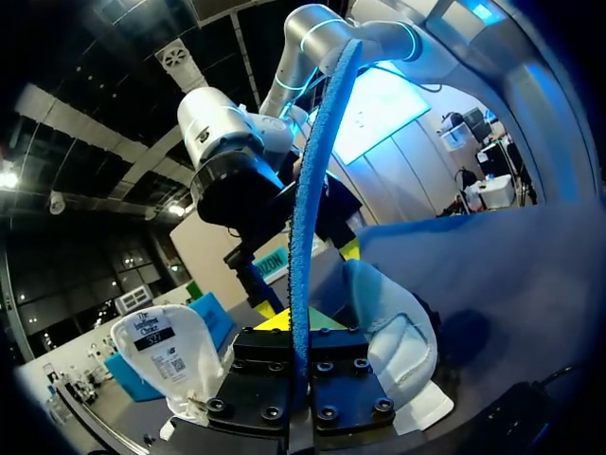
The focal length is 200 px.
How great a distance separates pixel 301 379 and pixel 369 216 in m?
2.183

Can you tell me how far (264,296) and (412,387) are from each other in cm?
15.7

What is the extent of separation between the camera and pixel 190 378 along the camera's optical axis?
0.109 m

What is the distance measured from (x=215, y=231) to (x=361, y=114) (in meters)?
2.081

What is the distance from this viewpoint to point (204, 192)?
137mm

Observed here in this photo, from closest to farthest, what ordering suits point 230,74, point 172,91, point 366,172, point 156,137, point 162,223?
point 366,172, point 172,91, point 230,74, point 156,137, point 162,223

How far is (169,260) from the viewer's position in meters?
5.802

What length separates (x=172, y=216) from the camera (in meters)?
6.052

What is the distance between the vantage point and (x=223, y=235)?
7.522 ft

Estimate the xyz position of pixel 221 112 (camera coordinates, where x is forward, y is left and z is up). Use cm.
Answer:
(21.6, 10.7, 15.9)

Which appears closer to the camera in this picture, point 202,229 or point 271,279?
point 271,279

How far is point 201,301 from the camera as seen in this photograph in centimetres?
51.7

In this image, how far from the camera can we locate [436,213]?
2123mm

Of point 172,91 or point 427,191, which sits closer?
point 427,191

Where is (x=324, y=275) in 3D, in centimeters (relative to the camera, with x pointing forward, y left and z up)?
(58.9, -6.8, -12.9)

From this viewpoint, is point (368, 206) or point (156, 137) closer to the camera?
point (368, 206)

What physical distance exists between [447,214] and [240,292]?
2.778m

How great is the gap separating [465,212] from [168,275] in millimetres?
7766

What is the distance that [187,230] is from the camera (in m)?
2.322

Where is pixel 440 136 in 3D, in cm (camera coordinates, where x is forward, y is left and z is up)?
(207.3, -195.3, 133.5)

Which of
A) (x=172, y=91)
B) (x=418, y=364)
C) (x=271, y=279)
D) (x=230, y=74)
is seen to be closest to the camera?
(x=418, y=364)

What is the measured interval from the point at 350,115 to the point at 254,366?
202.4 centimetres

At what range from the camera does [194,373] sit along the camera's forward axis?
0.113 metres
